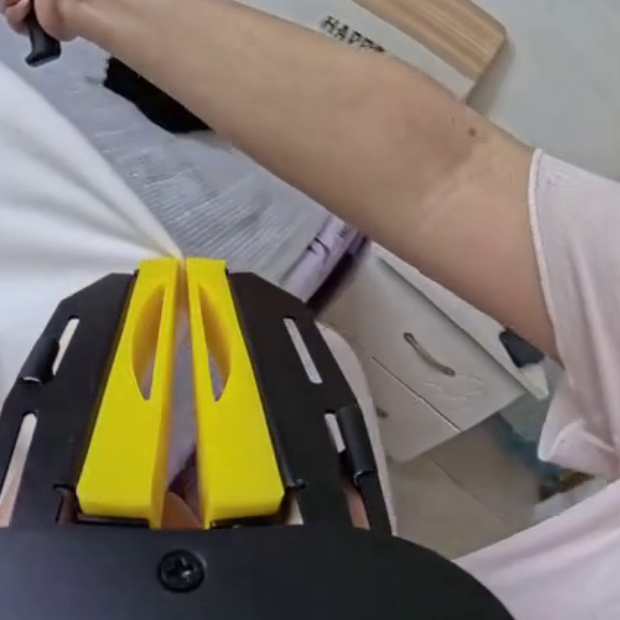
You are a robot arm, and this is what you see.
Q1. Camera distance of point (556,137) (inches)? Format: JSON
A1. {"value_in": 36.8}

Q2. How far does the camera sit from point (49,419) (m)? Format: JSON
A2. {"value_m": 0.066}

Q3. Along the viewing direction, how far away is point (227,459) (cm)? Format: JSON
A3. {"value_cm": 7.1}

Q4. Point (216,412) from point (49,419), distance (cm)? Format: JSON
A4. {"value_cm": 3.2}

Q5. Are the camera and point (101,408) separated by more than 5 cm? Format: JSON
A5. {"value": true}

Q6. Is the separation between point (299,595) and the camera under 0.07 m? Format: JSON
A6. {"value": true}

